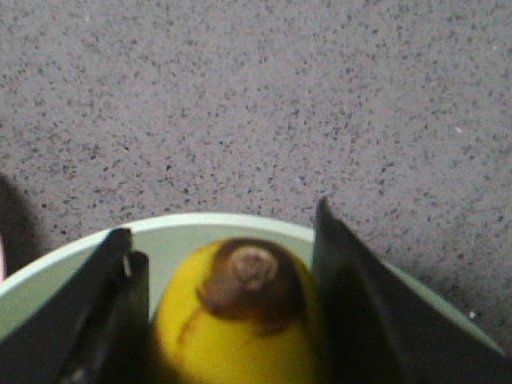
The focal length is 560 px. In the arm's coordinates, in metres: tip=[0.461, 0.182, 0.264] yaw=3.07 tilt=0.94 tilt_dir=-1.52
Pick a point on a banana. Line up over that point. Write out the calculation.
Banana: pixel (237, 327)
Where the gripper would land: (231, 268)
Gap right in the picture ~ 0.004 m
Gap up in the picture ~ -0.017 m
Picture right, in the arm's axes = (cos(yaw), sin(yaw)) = (cos(3.07), sin(3.07)) = (-0.997, 0.072)
Picture up, in the arm's axes = (-sin(yaw), cos(yaw)) = (-0.072, -0.997)
Move = gap right * picture right + gap up * picture up = 0.004 * (-0.997, 0.072) + (-0.017) * (-0.072, -0.997) = (-0.003, 0.017) m
New position = tip + move = (0.461, 0.182) + (-0.003, 0.017) = (0.458, 0.199) m
Distance to move = sqrt((-0.003)**2 + 0.017**2) = 0.017 m
Lined up before the move (within 0.02 m)? 0.017 < 0.02, so yes
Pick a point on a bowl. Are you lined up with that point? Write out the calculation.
Bowl: pixel (170, 236)
Where the gripper would land: (231, 268)
Gap right in the picture ~ -0.026 m
Gap up in the picture ~ 0.024 m
Picture right, in the arm's axes = (cos(yaw), sin(yaw)) = (cos(3.07), sin(3.07)) = (-0.997, 0.072)
Picture up, in the arm's axes = (-sin(yaw), cos(yaw)) = (-0.072, -0.997)
Move = gap right * picture right + gap up * picture up = -0.026 * (-0.997, 0.072) + 0.024 * (-0.072, -0.997) = (0.024, -0.026) m
New position = tip + move = (0.461, 0.182) + (0.024, -0.026) = (0.485, 0.156) m
Distance to move = sqrt(0.024**2 + (-0.026)**2) = 0.035 m
Lined up (within 0.02 m)? 0.035 >= 0.02, so no
